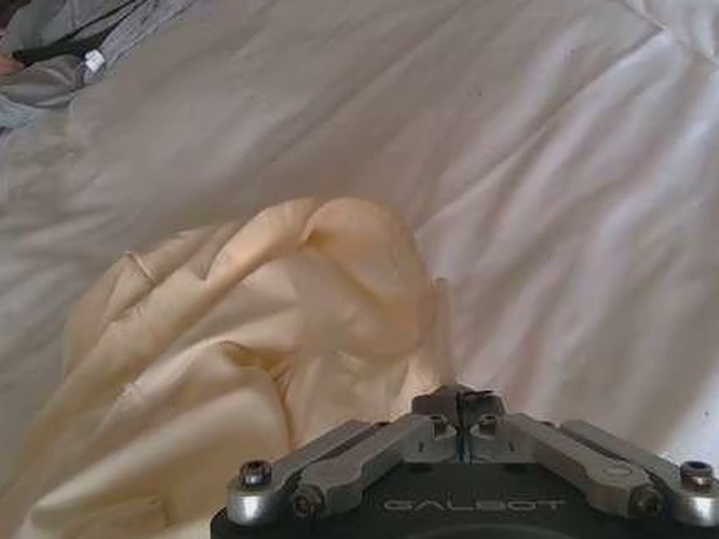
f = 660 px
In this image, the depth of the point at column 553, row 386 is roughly 0.305 meters.
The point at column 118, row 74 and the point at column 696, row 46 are 0.767 meters apart.
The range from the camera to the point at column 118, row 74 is 0.915 meters.
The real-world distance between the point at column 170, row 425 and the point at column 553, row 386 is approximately 0.208 meters.
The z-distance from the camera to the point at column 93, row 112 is 0.866 meters.
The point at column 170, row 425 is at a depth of 0.373 meters.
